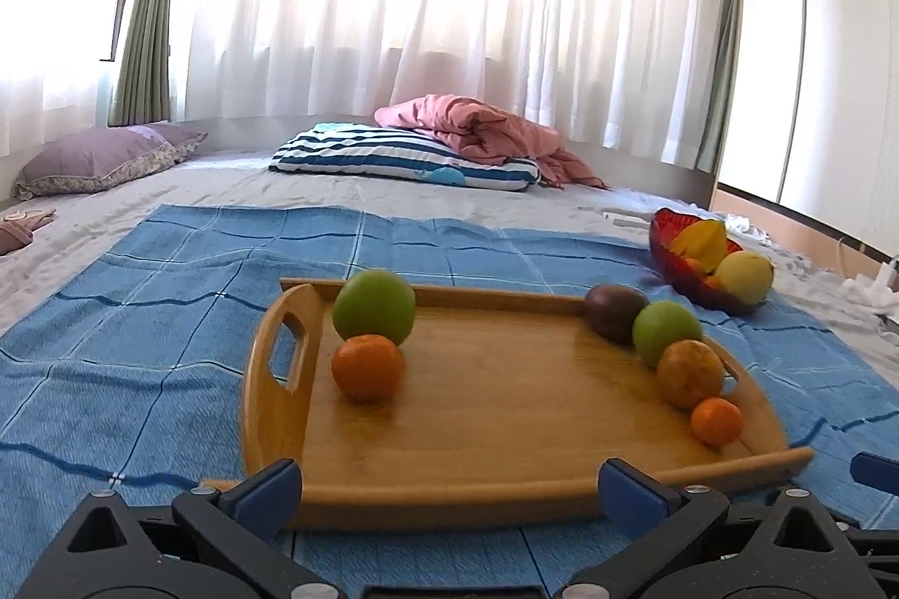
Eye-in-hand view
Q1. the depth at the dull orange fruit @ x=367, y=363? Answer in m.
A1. Roughly 0.266 metres

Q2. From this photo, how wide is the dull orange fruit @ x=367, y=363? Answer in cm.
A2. Roughly 4.3 centimetres

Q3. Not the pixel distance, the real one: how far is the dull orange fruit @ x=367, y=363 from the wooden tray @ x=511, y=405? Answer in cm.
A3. Roughly 9.9 centimetres

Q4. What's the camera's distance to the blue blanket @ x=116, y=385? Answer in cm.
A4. Roughly 25.8 centimetres

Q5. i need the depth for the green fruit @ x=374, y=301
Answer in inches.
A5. Roughly 12.1 inches

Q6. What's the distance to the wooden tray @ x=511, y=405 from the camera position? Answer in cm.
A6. Roughly 30.1 centimetres

